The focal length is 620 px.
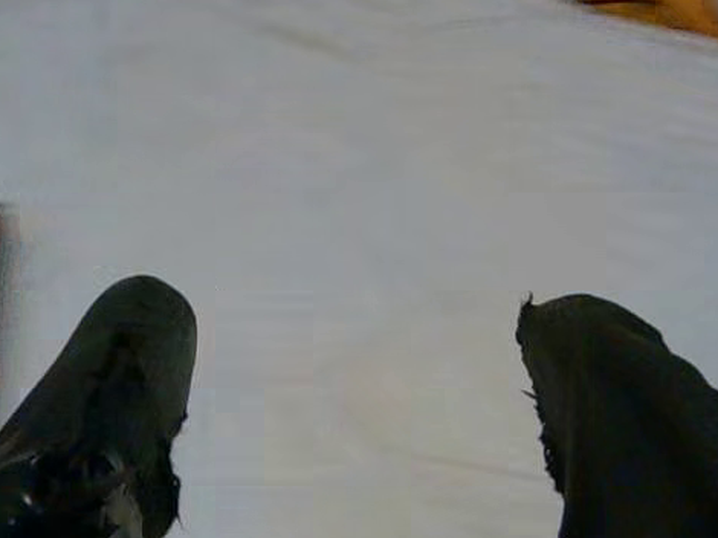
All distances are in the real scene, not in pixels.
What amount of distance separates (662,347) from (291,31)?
56.7cm

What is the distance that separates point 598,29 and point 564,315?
1.910 feet

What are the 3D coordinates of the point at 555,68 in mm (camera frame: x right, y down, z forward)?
(163, -168, 527)

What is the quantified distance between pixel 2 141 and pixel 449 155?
306 millimetres

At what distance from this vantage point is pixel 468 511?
224 mm

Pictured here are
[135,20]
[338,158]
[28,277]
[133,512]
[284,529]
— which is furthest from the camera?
[135,20]

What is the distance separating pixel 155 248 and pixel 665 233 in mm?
280

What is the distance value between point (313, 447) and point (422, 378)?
0.057 metres

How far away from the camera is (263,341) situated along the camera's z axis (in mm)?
278

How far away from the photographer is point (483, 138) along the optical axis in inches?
17.03

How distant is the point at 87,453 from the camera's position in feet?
0.205

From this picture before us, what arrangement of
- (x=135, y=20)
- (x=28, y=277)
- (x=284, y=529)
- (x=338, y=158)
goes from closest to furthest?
(x=284, y=529) < (x=28, y=277) < (x=338, y=158) < (x=135, y=20)

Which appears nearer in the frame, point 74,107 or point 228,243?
point 228,243

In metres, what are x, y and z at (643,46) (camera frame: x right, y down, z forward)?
(0.252, -0.198, 0.565)

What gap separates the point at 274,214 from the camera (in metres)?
0.355

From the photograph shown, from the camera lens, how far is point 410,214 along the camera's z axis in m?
0.360

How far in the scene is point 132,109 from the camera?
45.4cm

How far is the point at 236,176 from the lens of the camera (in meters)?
0.385

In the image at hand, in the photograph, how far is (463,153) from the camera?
415 mm

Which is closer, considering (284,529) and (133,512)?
(133,512)

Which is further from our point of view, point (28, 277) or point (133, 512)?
point (28, 277)

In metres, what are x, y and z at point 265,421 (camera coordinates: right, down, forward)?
(-0.038, 0.061, 0.246)

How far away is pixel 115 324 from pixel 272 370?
187 millimetres
